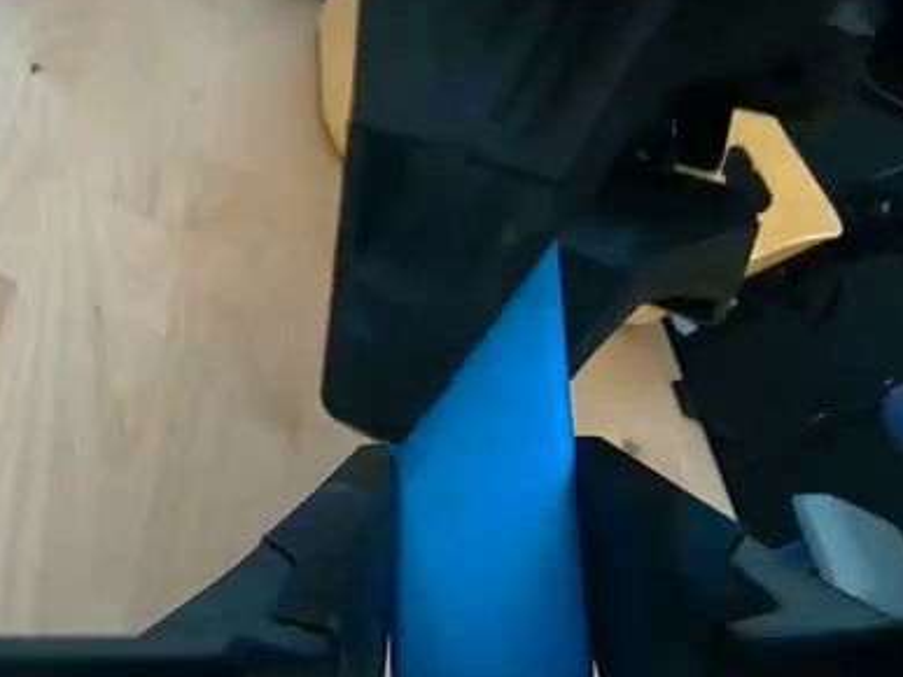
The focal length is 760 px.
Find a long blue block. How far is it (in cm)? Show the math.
Position in the image: (491, 608)
Edges: (401, 477), (573, 470)
Apparent size = sqrt((573 - 401)^2 + (477 - 470)^2) = 172 px
Physical size ≈ 2.2 cm
Distance from the camera = focal length * physical size / apparent size = 760 * 2.2 / 172 = 9.7 cm
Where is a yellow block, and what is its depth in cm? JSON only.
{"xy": [796, 225], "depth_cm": 39.5}
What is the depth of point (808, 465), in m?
1.903
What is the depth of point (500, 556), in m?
0.094
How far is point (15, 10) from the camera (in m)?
0.264
